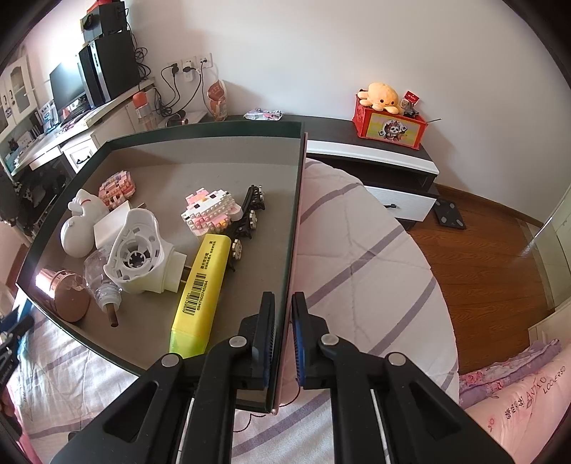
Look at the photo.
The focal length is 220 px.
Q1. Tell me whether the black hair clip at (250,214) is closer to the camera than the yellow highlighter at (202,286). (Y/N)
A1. N

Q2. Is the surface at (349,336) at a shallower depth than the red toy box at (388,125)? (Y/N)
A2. Y

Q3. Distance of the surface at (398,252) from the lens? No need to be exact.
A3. Around 0.18 metres

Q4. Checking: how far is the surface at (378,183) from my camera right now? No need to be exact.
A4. Around 0.88 metres

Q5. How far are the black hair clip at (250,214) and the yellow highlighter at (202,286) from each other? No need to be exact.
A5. Around 0.07 metres

